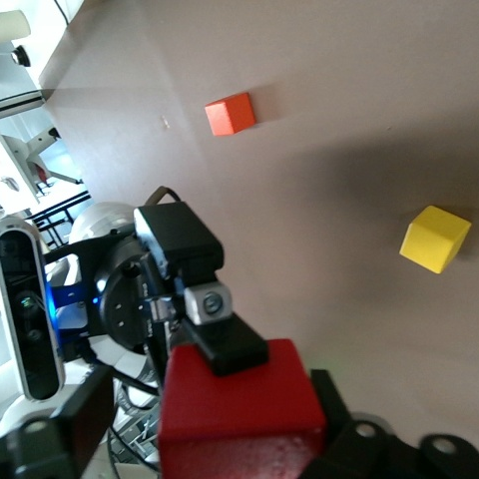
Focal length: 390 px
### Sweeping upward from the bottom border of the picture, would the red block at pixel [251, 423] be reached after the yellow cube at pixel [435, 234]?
No.

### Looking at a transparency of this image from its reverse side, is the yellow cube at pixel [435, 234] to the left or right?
Left.

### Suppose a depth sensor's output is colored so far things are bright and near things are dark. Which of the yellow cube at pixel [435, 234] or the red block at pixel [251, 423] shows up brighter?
The yellow cube.

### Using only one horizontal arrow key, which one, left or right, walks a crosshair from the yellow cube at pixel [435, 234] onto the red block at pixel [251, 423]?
Left.

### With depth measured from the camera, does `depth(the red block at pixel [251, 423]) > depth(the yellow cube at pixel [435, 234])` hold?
No.

